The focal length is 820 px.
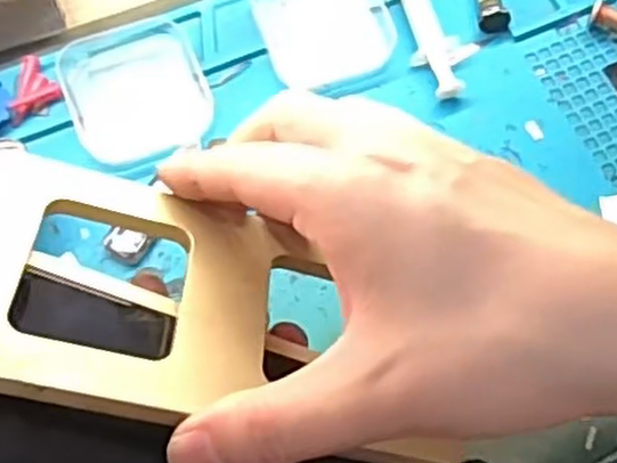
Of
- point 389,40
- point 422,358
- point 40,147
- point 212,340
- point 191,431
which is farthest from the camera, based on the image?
point 389,40

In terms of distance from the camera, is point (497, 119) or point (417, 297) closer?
point (417, 297)

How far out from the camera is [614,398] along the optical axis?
0.185m

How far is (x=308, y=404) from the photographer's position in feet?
0.664

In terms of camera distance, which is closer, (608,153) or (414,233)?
(414,233)

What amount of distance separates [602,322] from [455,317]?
0.109 ft

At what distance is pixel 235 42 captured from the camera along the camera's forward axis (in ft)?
1.395

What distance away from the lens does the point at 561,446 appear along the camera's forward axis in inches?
13.40

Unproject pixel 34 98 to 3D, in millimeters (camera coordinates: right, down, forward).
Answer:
(-130, -63, 406)

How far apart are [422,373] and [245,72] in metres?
0.261

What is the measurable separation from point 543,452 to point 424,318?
18.0 centimetres

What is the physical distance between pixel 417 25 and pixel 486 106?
2.15 inches

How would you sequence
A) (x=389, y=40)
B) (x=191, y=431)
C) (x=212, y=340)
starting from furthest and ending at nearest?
(x=389, y=40) → (x=212, y=340) → (x=191, y=431)

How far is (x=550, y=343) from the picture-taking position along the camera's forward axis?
7.20 inches

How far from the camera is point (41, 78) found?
0.410m

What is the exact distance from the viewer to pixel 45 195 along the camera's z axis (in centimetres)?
25.4

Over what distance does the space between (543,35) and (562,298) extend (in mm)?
278

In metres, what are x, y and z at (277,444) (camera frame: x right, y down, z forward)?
(-0.008, 0.053, 0.206)

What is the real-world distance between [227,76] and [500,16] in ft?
0.464

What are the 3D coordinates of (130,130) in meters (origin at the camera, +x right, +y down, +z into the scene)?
(-0.083, -0.047, 0.394)

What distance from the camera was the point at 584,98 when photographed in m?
0.411

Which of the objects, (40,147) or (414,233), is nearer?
(414,233)

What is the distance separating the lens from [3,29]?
41.1 centimetres
